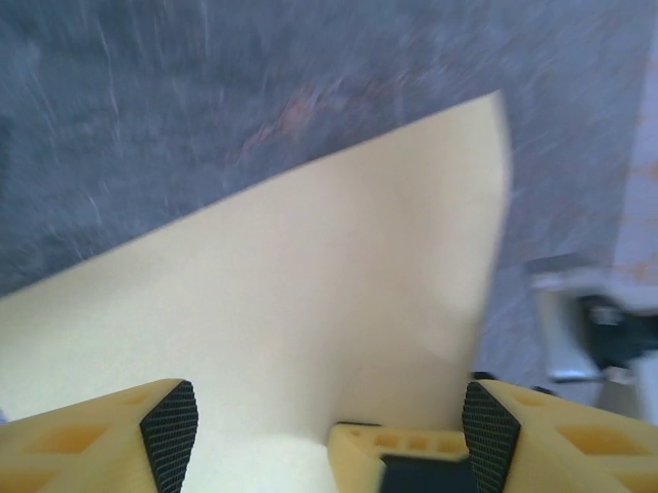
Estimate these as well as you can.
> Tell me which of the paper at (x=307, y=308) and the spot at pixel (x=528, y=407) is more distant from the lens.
the paper at (x=307, y=308)
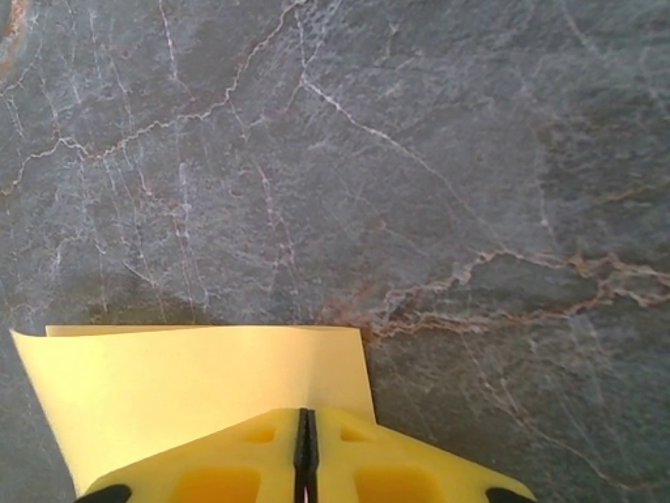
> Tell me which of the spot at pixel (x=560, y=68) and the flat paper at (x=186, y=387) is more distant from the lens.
the flat paper at (x=186, y=387)
